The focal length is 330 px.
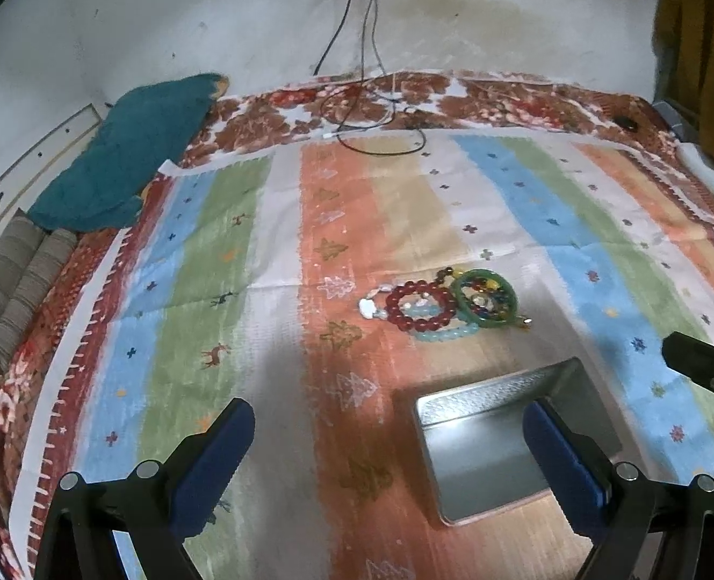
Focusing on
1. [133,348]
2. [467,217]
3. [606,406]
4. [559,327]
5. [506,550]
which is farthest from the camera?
[467,217]

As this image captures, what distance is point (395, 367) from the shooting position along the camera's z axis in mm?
293

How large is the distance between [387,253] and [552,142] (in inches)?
23.00

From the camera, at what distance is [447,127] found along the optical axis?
2.232 feet

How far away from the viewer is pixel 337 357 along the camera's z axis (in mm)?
302

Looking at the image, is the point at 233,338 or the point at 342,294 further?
the point at 342,294

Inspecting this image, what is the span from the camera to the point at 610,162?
0.583 m

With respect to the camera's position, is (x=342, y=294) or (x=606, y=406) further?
(x=342, y=294)

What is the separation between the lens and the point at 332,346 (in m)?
0.312

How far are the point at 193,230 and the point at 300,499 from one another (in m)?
0.430

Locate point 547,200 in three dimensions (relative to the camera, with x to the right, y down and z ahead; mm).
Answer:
(306, -152, 462)

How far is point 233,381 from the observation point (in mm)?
294

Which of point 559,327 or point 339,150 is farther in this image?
point 339,150

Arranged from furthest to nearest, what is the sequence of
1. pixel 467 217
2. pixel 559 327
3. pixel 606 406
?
1. pixel 467 217
2. pixel 559 327
3. pixel 606 406

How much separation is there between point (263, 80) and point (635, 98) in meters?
1.270

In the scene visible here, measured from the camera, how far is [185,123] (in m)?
0.700

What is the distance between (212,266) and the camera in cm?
41.4

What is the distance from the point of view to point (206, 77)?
77.5 cm

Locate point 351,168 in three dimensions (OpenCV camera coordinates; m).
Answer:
(-0.013, -0.212, 0.550)

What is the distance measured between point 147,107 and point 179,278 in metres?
0.609

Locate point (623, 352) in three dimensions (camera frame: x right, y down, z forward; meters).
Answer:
(0.287, 0.063, 0.267)

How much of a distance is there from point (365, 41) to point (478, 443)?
39.64 inches

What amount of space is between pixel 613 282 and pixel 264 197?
0.533 meters
